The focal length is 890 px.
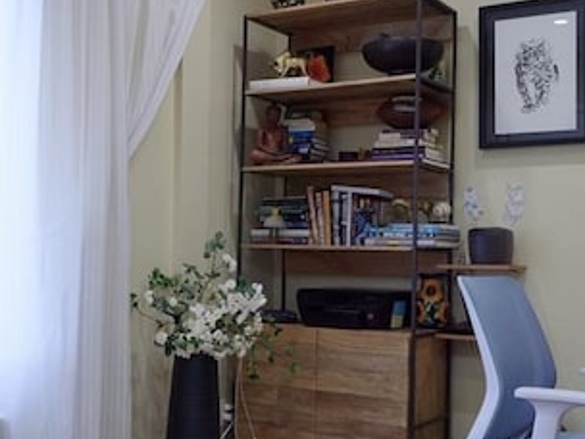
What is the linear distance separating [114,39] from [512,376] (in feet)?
5.82

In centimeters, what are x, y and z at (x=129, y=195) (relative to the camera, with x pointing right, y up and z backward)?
(-63, 9, -341)

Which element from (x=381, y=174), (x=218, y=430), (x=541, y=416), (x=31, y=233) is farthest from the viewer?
(x=381, y=174)

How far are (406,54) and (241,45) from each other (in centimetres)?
82

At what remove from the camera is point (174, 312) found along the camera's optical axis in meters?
3.35

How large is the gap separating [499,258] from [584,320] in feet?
1.35

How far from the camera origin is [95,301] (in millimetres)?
3025

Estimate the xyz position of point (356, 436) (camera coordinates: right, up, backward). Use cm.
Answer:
(26, -88, -362)

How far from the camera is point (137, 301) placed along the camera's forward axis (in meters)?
3.45

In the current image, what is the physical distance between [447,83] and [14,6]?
192 centimetres

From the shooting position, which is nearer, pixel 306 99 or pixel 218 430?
pixel 218 430

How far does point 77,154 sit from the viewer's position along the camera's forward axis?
2.97 meters

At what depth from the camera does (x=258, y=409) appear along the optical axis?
12.6 ft

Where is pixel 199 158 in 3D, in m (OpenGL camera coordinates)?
(-0.40, 0.26, -3.80)

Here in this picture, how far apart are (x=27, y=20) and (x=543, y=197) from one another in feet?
7.09

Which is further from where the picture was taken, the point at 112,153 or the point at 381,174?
the point at 381,174

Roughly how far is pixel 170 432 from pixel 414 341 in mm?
1025

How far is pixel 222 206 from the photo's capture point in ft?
13.0

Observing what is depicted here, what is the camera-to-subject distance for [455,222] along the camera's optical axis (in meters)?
3.91

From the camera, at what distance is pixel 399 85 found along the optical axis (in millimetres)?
3739

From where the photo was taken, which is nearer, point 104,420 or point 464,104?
point 104,420

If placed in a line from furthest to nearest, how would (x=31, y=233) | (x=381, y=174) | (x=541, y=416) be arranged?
(x=381, y=174) → (x=31, y=233) → (x=541, y=416)

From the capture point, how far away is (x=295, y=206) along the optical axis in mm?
3965
